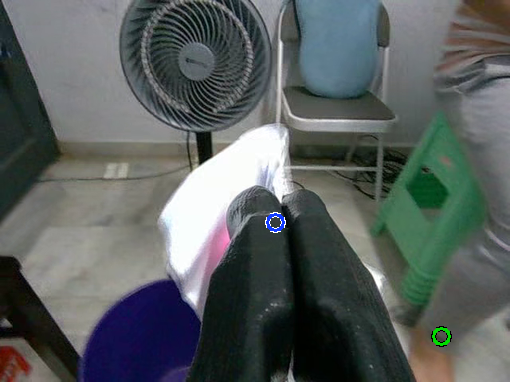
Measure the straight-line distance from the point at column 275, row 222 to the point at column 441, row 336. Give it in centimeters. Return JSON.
{"answer_cm": 84.4}
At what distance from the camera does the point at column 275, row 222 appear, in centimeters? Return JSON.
{"answer_cm": 7.3}
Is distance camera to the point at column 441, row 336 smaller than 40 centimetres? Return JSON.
{"answer": false}
